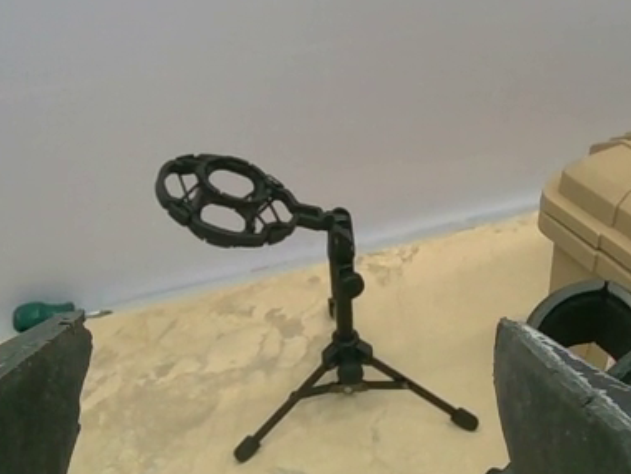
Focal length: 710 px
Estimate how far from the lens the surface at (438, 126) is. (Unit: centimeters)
76.8
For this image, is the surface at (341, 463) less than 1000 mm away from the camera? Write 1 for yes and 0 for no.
1
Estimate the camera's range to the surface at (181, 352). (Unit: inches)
27.2
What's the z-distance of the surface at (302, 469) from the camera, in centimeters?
57.8
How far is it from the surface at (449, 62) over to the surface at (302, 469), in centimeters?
42.3
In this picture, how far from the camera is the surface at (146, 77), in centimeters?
64.2
